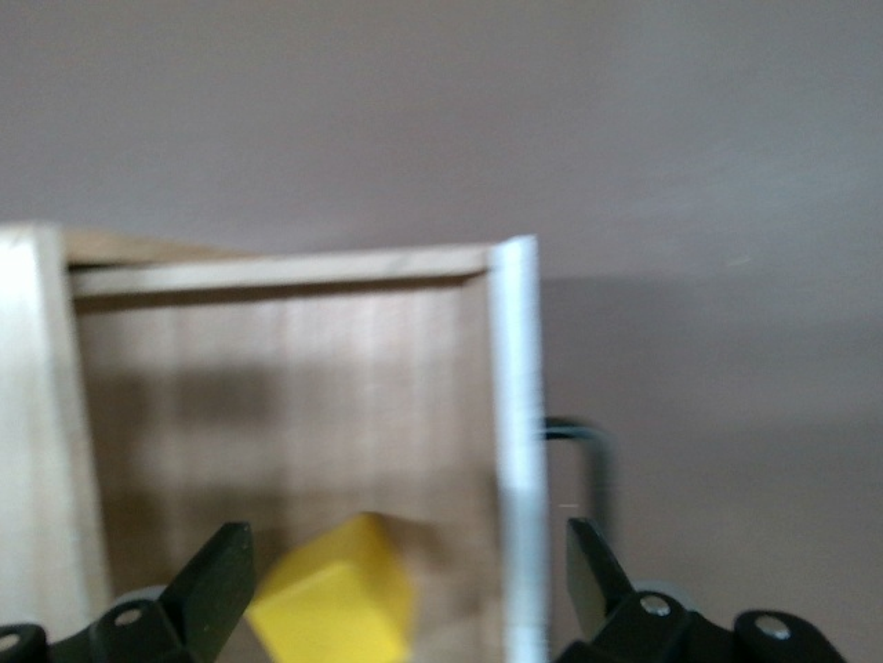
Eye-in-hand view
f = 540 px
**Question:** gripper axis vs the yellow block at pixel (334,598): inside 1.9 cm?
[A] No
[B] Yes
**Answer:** A

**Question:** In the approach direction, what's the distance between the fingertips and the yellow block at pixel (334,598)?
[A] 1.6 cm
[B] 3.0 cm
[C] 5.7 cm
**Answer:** A

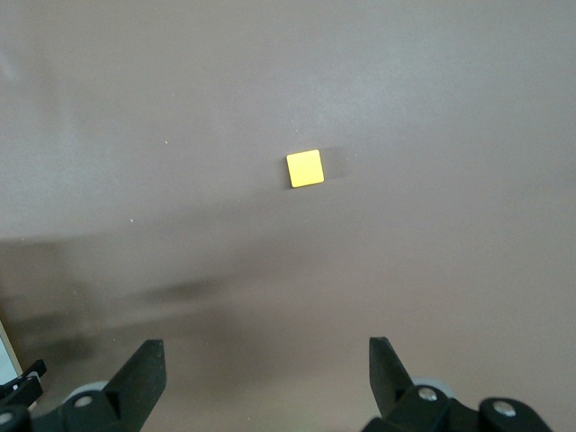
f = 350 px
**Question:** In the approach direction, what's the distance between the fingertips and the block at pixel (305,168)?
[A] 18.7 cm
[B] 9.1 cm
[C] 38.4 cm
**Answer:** C

